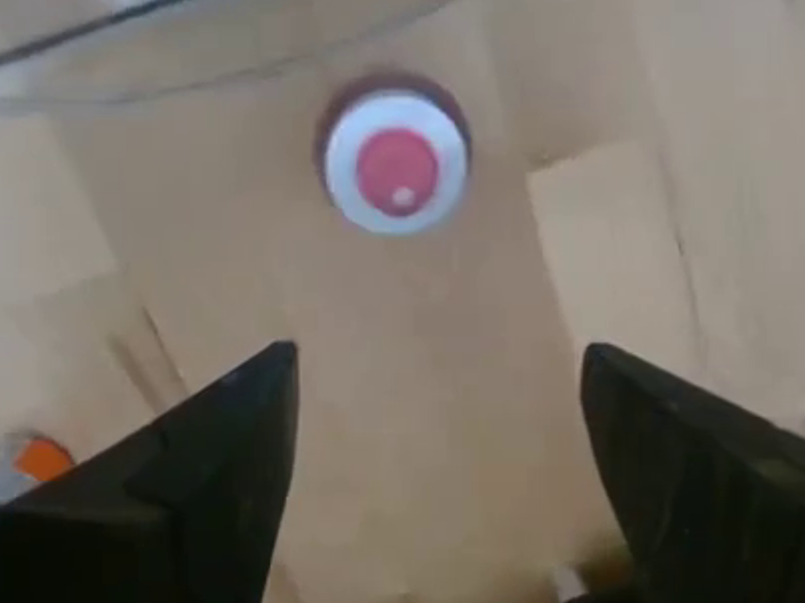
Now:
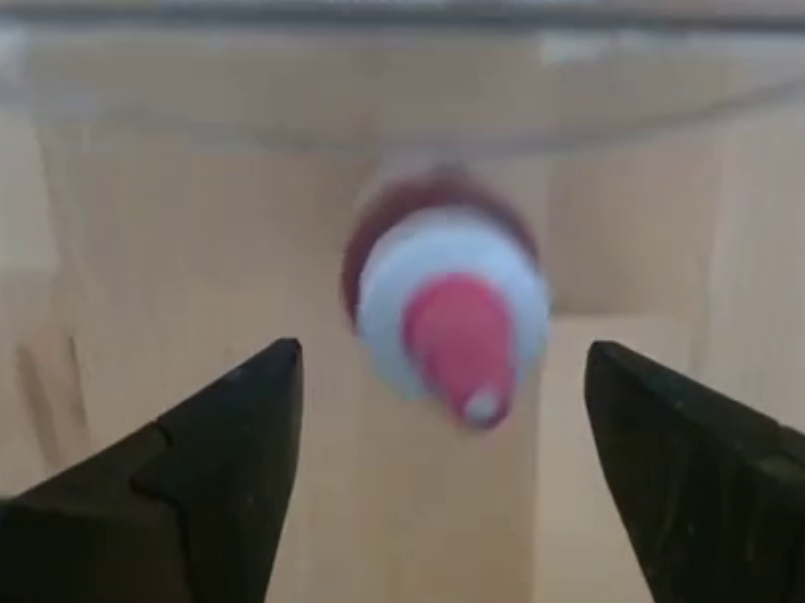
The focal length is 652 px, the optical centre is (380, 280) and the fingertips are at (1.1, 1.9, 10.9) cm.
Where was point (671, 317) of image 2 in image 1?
[632, 141]
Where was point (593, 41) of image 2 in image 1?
out of view
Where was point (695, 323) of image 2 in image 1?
[655, 143]
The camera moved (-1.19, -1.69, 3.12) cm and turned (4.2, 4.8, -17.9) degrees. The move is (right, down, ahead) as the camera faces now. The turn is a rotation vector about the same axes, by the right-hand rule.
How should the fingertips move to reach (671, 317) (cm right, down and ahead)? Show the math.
Same point in image 1: (632, 141)
Lens distortion: small
Without the rotation = (632, 141) rotated by (-4.2, -4.8, 17.9) degrees = (592, 265)
Shift in x = 592 − 671 = -79 px
Pixels from centre = 592 − 380 = 212 px
Depth = (focal length × move right − pixels from centre × move ahead) ÷ shift = (652 × (-1.19) − 212 × 3.12) ÷ (-79) = (-775.88 − 661.44) ÷ (-79) = -1437.32 ÷ (-79) = 18.2 cm
Right of the camera = (x − centre x) × depth ÷ focal length = (671 − 380) × 18.2 ÷ 652 = 8.1 cm
Down from the camera = (y − centre y) × depth ÷ focal length = (317 − 280) × 18.2 ÷ 652 = 1.0 cm
From the fingertips = (right, down, depth) − fingertips = (8.1, 1.0, 18.2) − (1.1, 1.9, 10.9) = (7.0, -0.9, 7.3) cm
Between the fingers? no
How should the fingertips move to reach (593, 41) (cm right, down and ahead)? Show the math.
Same point in image 1: out of view, so can't triangulate
Depth by eye ≈ 17.1 cm
Right of the camera = (x − centre x) × depth ÷ focal length = (593 − 380) × 17.1 ÷ 652 = 5.6 cm
Down from the camera = (y − centre y) × depth ÷ focal length = (41 − 280) × 17.1 ÷ 652 = -6.3 cm
From the fingertips = (right, down, depth) − fingertips = (5.6, -6.3, 17.1) − (1.1, 1.9, 10.9) = (4.5, -8.2, 6.2) cm
Between the fingers? no
